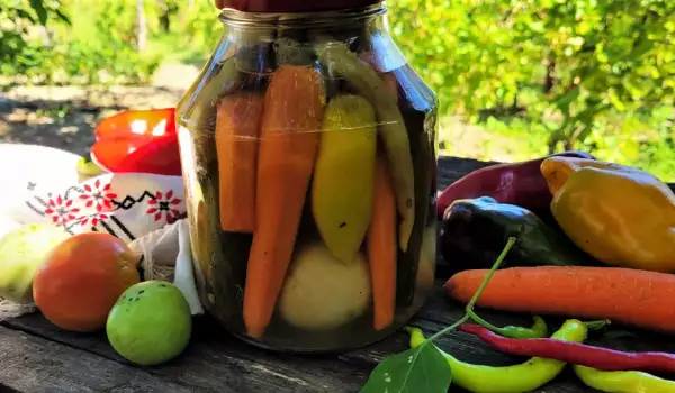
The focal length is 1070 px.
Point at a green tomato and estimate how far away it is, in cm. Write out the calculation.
Pixel: (150, 323)
Edge pixels: (118, 353), (181, 292)
Apparent span = √((181 - 118)² + (353 - 292)²) = 88 px
True span ≈ 4.8 cm
Distance = focal length × true span / apparent span = 1070 × 4.8 / 88 = 58.4 cm
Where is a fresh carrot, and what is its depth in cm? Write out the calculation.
Pixel: (280, 185)
Edge pixels: (255, 336), (300, 66)
Apparent span = √((300 - 255)² + (336 - 66)²) = 274 px
True span ≈ 14.4 cm
Distance = focal length × true span / apparent span = 1070 × 14.4 / 274 = 56.2 cm
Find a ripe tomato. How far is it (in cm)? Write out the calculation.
Pixel: (83, 280)
Edge pixels: (44, 314), (125, 244)
Apparent span = √((125 - 44)² + (314 - 244)²) = 107 px
True span ≈ 6.2 cm
Distance = focal length × true span / apparent span = 1070 × 6.2 / 107 = 62.0 cm
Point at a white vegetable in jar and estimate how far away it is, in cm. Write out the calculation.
Pixel: (324, 290)
Edge pixels: (279, 302), (369, 276)
Apparent span = √((369 - 279)² + (302 - 276)²) = 94 px
True span ≈ 5.1 cm
Distance = focal length × true span / apparent span = 1070 × 5.1 / 94 = 58.1 cm
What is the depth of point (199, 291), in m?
0.631
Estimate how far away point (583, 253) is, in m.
0.662
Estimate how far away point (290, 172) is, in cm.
56.1
